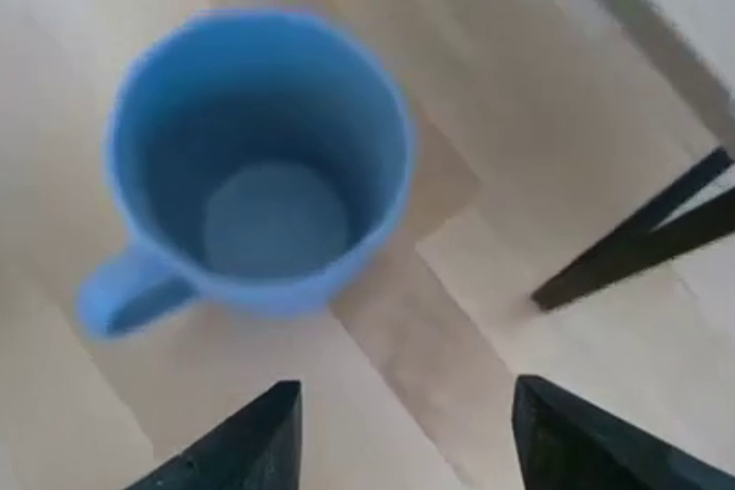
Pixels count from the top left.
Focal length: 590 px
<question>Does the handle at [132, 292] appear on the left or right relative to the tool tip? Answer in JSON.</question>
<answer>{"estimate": "left"}</answer>
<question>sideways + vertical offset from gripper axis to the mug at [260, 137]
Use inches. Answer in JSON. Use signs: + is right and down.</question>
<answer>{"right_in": -1.9, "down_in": -1.5}</answer>
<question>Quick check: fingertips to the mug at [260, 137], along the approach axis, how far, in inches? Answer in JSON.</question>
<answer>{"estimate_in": 5.9}</answer>
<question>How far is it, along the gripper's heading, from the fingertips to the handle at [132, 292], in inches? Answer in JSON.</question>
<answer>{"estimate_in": 2.7}</answer>
